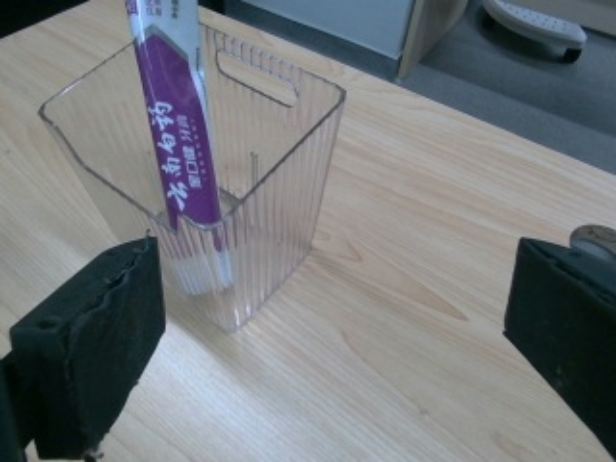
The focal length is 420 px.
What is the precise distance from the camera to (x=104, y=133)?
213 millimetres

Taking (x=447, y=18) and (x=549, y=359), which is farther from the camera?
(x=447, y=18)

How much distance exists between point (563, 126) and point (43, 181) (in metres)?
1.450

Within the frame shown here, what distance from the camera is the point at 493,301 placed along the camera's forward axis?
0.256m

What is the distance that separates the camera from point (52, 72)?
370 millimetres

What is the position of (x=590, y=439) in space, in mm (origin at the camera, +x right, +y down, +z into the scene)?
(142, 105, 212)

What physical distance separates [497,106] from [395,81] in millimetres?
337

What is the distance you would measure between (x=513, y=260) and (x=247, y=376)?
0.185m

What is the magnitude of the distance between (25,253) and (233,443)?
0.176 m

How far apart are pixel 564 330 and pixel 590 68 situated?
6.047ft

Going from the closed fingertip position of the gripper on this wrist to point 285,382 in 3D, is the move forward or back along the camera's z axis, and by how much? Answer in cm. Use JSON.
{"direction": "forward", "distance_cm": 10.7}

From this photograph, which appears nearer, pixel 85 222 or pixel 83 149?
pixel 83 149

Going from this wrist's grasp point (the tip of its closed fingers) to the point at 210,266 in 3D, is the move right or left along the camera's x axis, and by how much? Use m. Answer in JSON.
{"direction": "left", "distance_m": 0.046}

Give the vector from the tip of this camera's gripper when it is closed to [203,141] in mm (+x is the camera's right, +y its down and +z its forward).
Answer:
(-60, -54, 100)

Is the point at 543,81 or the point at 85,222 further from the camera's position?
the point at 543,81

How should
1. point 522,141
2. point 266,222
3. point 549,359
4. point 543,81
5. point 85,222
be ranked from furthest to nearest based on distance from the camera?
point 543,81 > point 522,141 > point 85,222 > point 266,222 > point 549,359

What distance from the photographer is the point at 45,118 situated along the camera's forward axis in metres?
0.177

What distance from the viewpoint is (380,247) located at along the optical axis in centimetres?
27.5

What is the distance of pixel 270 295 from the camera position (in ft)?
0.809

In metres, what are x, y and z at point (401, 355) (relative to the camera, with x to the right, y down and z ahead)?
(0.052, 0.069, 0.232)

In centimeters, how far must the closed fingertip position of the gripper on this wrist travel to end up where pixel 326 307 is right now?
14.0

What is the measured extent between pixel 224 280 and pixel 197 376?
2.78 inches

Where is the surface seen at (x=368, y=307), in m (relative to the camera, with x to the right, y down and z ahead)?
(0.036, 0.045, 0.249)

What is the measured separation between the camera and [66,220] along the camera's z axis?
0.272m

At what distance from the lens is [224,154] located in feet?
0.876

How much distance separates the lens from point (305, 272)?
10.24 inches

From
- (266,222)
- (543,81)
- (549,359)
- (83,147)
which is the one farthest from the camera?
(543,81)
